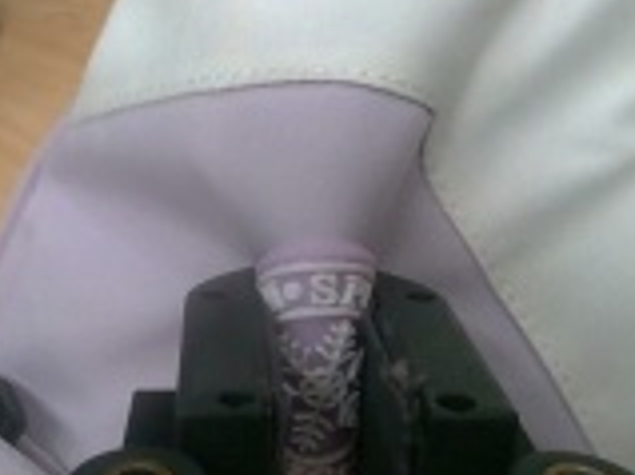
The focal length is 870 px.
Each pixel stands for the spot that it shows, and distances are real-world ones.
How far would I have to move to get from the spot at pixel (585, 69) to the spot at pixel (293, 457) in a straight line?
~6.6 centimeters
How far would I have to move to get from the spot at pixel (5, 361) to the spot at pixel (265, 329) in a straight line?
~7.7 centimeters
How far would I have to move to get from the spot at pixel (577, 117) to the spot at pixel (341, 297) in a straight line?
~4.7 centimeters
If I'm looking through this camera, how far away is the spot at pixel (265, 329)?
Roughly 9.1 centimeters.
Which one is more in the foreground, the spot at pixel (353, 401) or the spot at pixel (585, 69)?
The closer one is the spot at pixel (353, 401).
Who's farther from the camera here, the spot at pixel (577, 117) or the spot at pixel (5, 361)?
The spot at pixel (5, 361) sits farther back.
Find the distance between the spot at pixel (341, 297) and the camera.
9.8 centimeters from the camera.
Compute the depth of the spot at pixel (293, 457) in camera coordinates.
Somewhere near 9.5 centimeters.
